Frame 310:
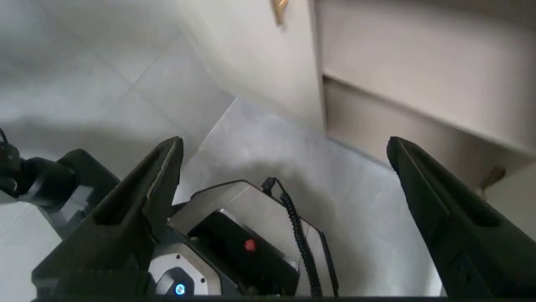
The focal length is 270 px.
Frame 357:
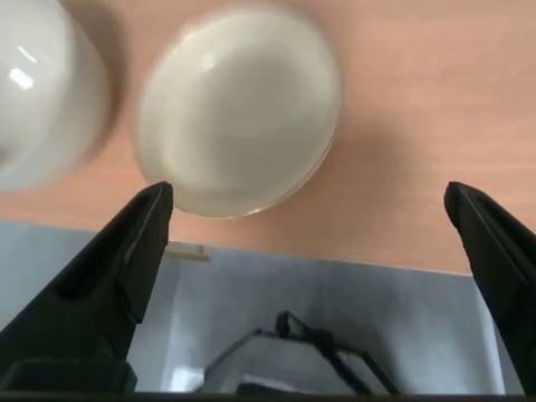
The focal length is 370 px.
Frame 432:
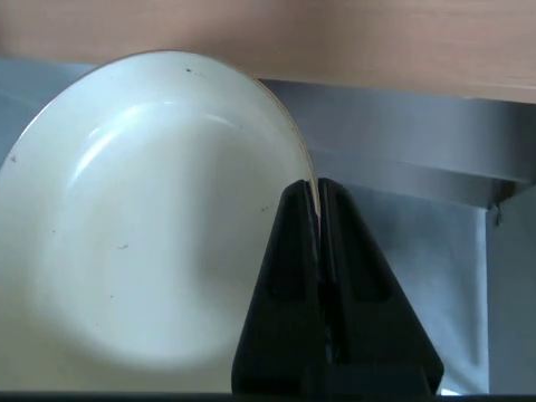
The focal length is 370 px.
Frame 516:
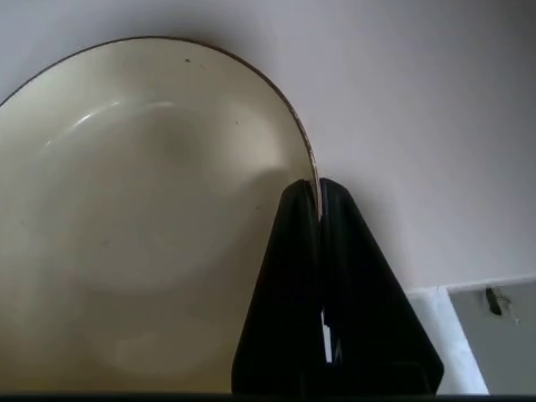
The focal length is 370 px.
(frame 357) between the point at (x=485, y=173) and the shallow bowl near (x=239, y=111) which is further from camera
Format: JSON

{"answer": "shallow bowl near (x=239, y=111)"}

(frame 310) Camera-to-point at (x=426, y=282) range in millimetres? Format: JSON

{"answer_mm": 732}

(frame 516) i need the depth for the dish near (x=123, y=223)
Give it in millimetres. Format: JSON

{"answer_mm": 167}

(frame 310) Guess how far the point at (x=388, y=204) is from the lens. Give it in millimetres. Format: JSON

{"answer_mm": 807}

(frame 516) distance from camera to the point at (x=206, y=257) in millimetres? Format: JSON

{"answer_mm": 158}

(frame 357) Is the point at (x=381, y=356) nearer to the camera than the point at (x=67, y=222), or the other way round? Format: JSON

{"answer": "point at (x=67, y=222)"}

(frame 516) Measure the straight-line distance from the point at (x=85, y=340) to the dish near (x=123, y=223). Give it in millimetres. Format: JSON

{"answer_mm": 51}

